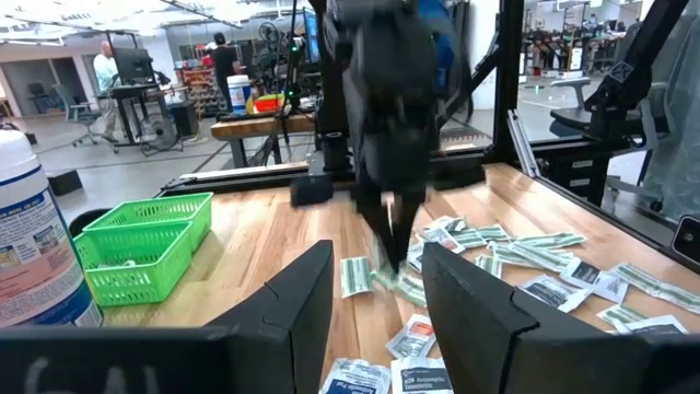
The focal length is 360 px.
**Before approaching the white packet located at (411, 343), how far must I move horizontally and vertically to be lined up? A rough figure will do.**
0.04 metres to the right / 0.17 metres down

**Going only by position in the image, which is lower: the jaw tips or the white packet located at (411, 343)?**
the white packet located at (411, 343)

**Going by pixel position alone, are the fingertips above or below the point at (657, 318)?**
above

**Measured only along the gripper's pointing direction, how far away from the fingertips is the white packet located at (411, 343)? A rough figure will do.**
~0.16 metres

